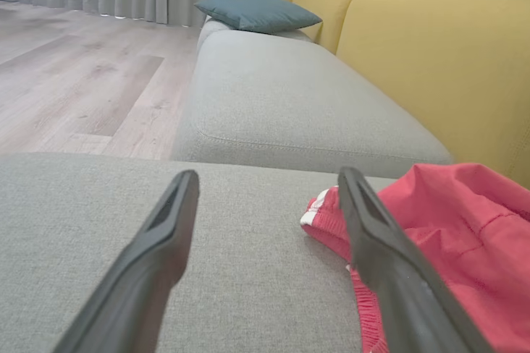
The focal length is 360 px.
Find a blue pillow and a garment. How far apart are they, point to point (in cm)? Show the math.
Blue pillow: at (257, 13), depth: about 162.7 cm
Garment: at (508, 254), depth: about 20.0 cm
Offset across the image: about 71.2 cm
Depth offset = 162.7 - 20.0 = 142.7 cm
Straight-line distance = sqrt(offset across the image^2 + depth offset^2) = sqrt(71.2^2 + 142.7^2) = 159.5 cm
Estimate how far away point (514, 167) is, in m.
0.657
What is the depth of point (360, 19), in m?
1.407
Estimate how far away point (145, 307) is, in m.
0.067
